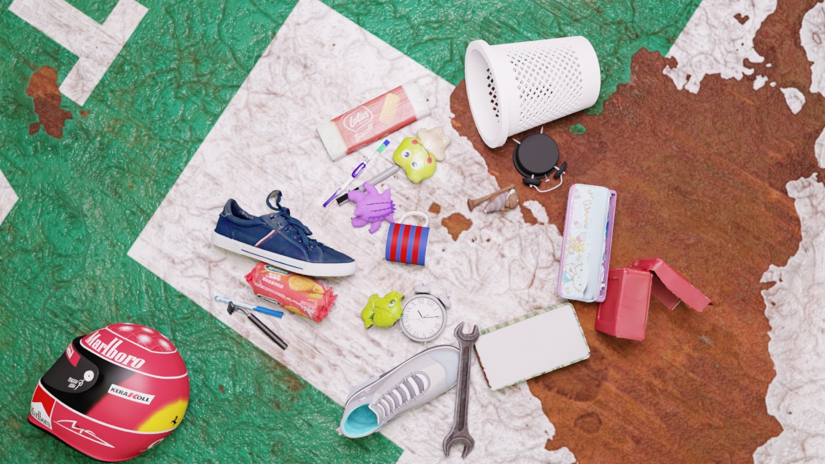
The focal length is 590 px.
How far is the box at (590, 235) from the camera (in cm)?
110.5
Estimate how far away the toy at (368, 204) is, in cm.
115.5
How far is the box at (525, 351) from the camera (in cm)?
112.3
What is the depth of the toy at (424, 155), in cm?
116.4
